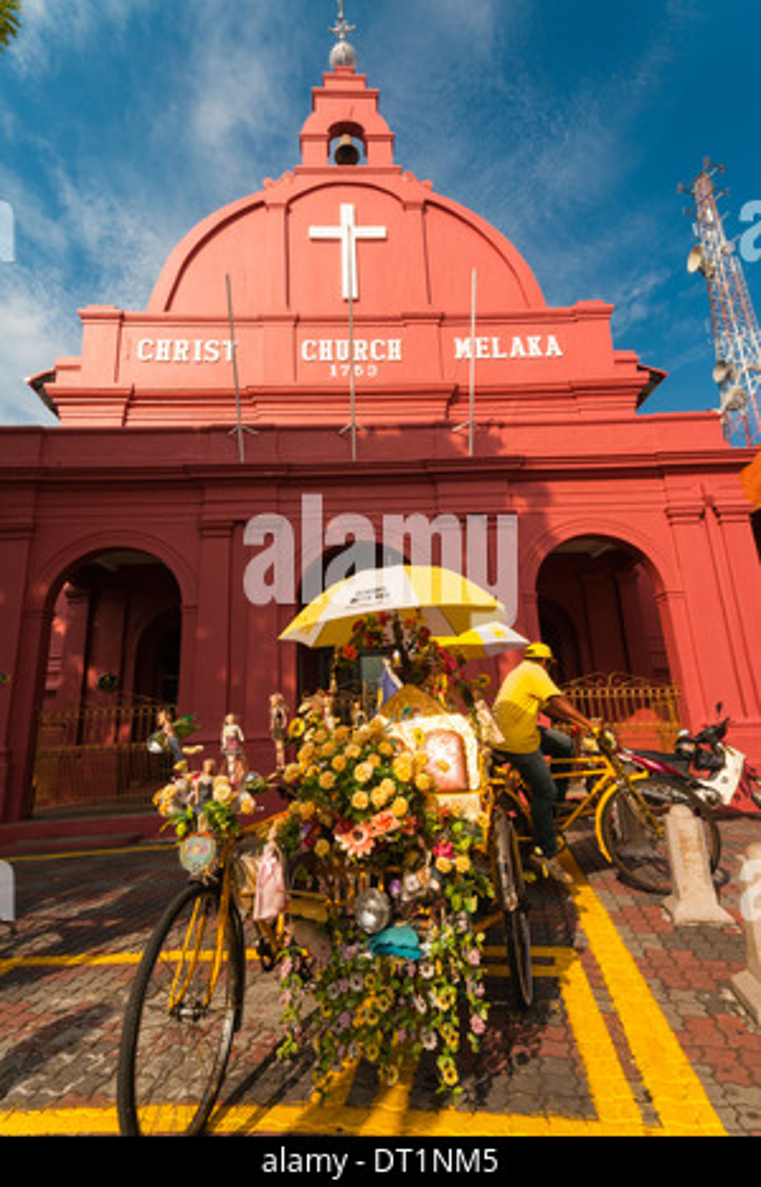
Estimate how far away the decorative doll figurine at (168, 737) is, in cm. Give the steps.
Edge pixels: (159, 709), (176, 765)
Actual span ~ 29.1 cm
Span in pixels = sqrt((176 - 159)**2 + (765 - 709)**2) = 59 px
Focal length ~ 560 px
Depth = focal length * actual span / span in pixels = 560 * 29.1 / 59 = 276.2 cm
